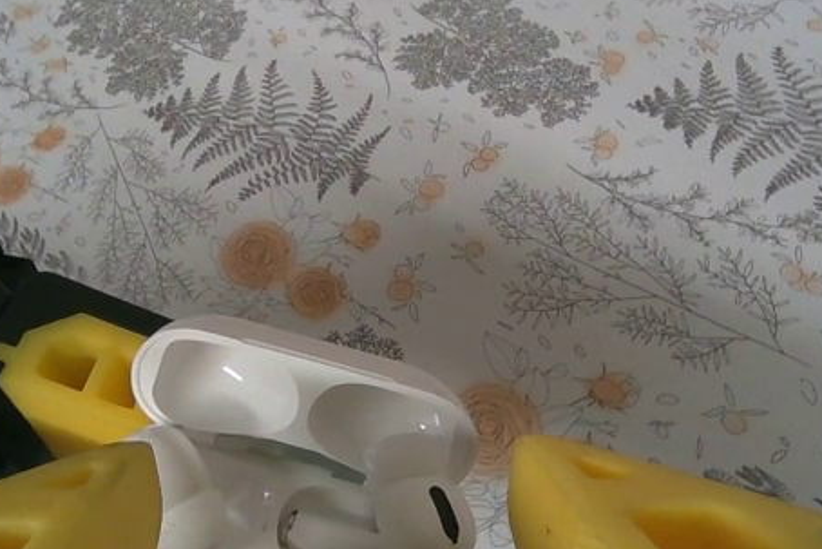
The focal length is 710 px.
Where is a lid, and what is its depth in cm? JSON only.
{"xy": [214, 374], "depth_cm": 12.4}
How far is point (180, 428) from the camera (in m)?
0.122
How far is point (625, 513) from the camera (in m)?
0.070
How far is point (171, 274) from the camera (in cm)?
38.0
